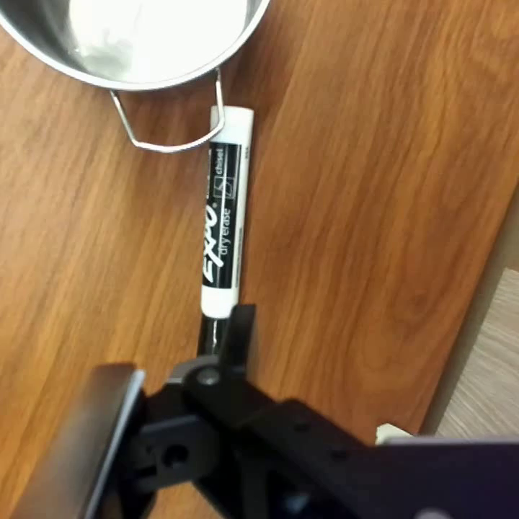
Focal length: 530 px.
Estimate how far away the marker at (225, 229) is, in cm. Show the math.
Physical size ≈ 1.8 cm
Opposite edges: (204, 228), (244, 231)
Size in pixels = √((244 - 204)² + (231 - 228)²) = 40 px
Depth = focal length · physical size / size in pixels = 530 · 1.8 / 40 = 23.9 cm
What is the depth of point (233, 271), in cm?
23.6
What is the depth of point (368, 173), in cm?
24.7
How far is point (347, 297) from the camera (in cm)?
25.7
